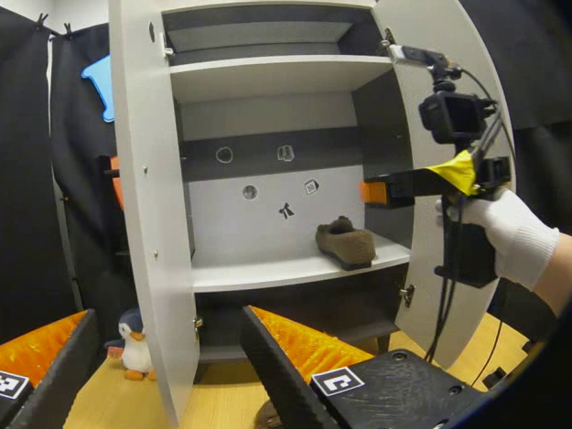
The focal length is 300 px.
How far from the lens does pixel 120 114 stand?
0.633 feet

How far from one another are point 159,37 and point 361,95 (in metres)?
0.520

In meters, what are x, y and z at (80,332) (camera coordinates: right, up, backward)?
(-0.086, -0.066, -0.100)

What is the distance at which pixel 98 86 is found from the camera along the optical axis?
2.647ft

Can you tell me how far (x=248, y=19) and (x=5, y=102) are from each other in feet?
2.496

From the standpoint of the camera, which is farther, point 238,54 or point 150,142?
point 238,54

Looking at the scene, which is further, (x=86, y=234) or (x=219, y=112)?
(x=86, y=234)

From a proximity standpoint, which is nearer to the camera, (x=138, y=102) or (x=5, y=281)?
(x=138, y=102)

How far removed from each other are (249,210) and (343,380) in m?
0.666

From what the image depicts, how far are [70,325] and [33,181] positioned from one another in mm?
911

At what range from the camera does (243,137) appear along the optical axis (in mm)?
700

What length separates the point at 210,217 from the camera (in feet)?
2.345

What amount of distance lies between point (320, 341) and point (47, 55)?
1.237 meters

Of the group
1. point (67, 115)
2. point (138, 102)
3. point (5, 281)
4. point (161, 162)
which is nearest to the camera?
point (138, 102)

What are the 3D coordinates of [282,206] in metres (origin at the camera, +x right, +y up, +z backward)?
(-0.009, 0.023, -0.749)

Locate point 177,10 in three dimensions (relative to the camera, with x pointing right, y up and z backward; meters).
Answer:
(-0.163, 0.433, -0.395)

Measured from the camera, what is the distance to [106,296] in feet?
3.132

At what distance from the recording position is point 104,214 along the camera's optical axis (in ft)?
2.936

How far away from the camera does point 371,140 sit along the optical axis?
70.1 centimetres

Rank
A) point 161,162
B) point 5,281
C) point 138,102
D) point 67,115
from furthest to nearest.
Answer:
point 67,115 → point 5,281 → point 161,162 → point 138,102

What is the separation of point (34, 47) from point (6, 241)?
31.34 inches

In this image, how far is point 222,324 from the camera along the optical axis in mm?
638

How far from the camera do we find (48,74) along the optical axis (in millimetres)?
697
